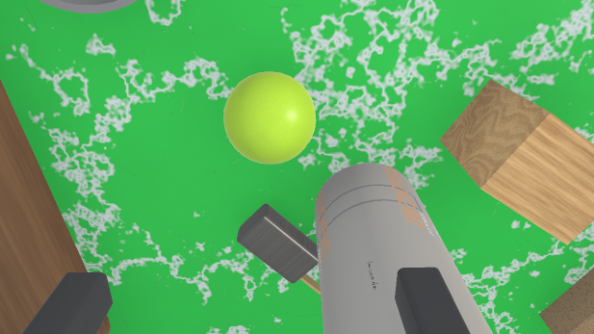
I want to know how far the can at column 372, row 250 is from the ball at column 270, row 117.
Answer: Around 6.3 cm
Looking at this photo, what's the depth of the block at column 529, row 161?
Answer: Around 16.3 cm
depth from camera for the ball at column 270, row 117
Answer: Around 17.0 cm
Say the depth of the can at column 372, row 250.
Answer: Around 15.1 cm
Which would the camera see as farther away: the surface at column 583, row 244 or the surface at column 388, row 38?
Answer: The surface at column 583, row 244
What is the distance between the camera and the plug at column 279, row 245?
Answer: Around 22.2 cm
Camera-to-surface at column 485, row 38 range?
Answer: Around 19.6 cm
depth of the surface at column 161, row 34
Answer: Around 19.5 cm
